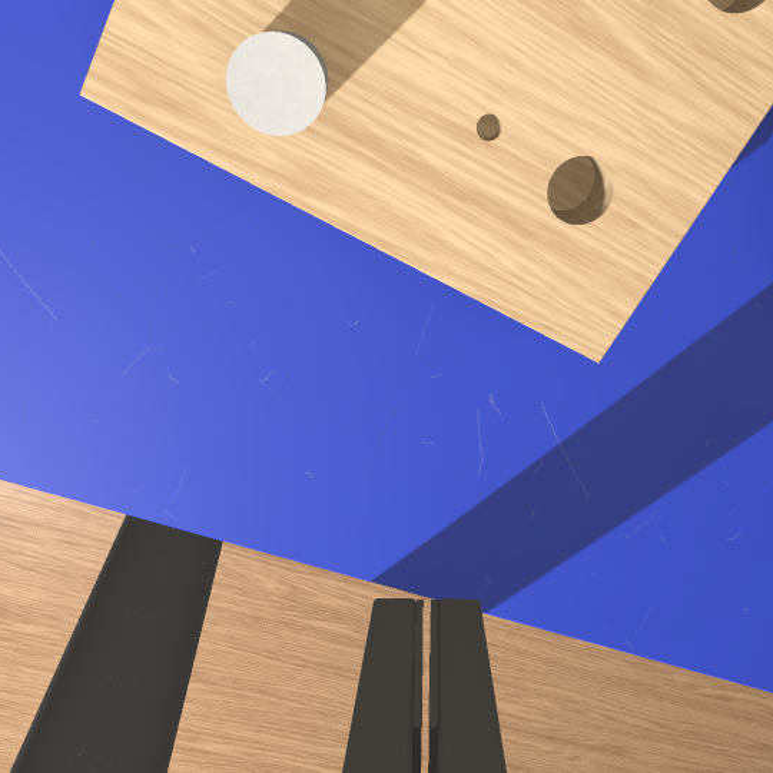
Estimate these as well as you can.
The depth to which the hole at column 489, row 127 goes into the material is 0.006 m.
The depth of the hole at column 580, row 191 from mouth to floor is 0.023 m.
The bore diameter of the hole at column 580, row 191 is 0.023 m.
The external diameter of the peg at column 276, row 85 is 0.026 m.
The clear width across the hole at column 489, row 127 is 0.008 m.
